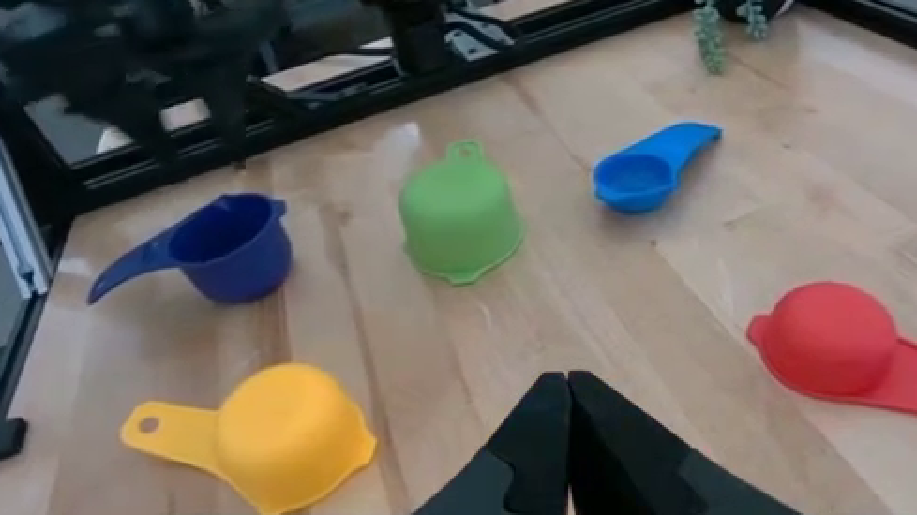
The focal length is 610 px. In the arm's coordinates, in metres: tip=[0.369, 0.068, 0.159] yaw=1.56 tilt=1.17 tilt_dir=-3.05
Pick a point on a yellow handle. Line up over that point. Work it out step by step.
Yellow handle: pixel (169, 429)
Spot straight below the gripper: below the image
Error right in the image ≈ -0.235 m
Error up in the image ≈ 0.120 m
Image right, in the arm's axes = (cos(yaw), sin(yaw)) = (cos(1.56), sin(1.56)) = (0.011, 1.000)
Image up, in the arm's axes = (-sin(yaw), cos(yaw)) = (-1.000, 0.011)
Move = error right * image right + error up * image up = -0.235 * (0.011, 1.000) + 0.120 * (-1.000, 0.011) = (-0.123, -0.234) m
Goal = tip + move = (0.369, 0.068) + (-0.123, -0.234) = (0.246, -0.166) m
Distance to move = sqrt((-0.123)^2 + (-0.234)^2) = 0.264 m
Already lined up (within 0.02 m)? 0.264 >= 0.02, so no
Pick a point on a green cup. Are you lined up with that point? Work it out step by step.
Green cup: pixel (460, 220)
Spot straight below the gripper: below the image
Error right in the image ≈ -0.067 m
Error up in the image ≈ 0.230 m
Image right, in the arm's axes = (cos(yaw), sin(yaw)) = (cos(1.56), sin(1.56)) = (0.011, 1.000)
Image up, in the arm's axes = (-sin(yaw), cos(yaw)) = (-1.000, 0.011)
Move = error right * image right + error up * image up = -0.067 * (0.011, 1.000) + 0.230 * (-1.000, 0.011) = (-0.231, -0.064) m
Goal = tip + move = (0.369, 0.068) + (-0.231, -0.064) = (0.138, 0.004) m
Distance to move = sqrt((-0.231)^2 + (-0.064)^2) = 0.240 m
Lined up (within 0.02 m)? 0.240 >= 0.02, so no
